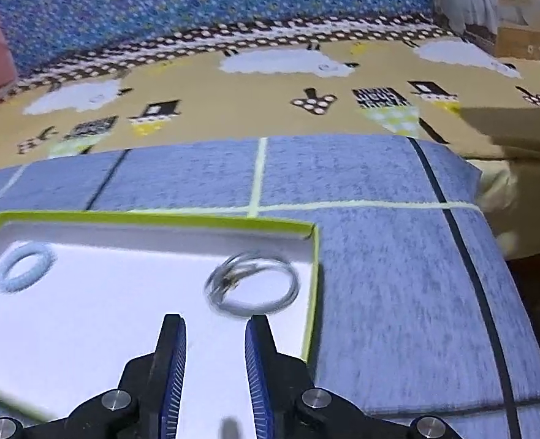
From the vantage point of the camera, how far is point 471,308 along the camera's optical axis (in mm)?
206

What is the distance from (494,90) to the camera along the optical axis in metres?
0.684

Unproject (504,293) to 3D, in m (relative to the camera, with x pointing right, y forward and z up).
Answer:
(0.156, 0.210, -0.046)

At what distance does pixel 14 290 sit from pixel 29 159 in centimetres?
44.8

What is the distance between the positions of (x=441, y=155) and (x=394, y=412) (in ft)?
0.856

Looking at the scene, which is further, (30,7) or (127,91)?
(30,7)

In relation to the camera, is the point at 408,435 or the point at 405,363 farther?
the point at 405,363

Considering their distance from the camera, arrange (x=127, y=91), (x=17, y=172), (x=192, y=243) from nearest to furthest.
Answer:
(x=192, y=243) → (x=17, y=172) → (x=127, y=91)

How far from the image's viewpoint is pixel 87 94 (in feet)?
2.850

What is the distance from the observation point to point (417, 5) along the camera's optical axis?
1183 mm

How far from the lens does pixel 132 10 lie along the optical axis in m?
1.155

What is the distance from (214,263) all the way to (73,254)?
0.119m

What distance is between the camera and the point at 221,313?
0.723ft

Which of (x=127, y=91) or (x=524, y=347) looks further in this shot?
(x=127, y=91)

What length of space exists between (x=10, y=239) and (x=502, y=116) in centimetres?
75.0

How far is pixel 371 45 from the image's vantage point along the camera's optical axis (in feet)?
3.229

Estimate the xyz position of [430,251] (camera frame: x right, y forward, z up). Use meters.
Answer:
(0.113, 0.246, -0.021)

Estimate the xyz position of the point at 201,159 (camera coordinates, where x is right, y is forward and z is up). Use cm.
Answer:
(-6.7, 36.8, 6.0)

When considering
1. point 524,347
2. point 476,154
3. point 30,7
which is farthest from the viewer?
point 30,7

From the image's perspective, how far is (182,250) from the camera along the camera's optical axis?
0.855 feet

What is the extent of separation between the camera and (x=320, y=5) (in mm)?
1198

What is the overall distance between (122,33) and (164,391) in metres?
1.437

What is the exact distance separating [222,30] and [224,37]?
0.073 m
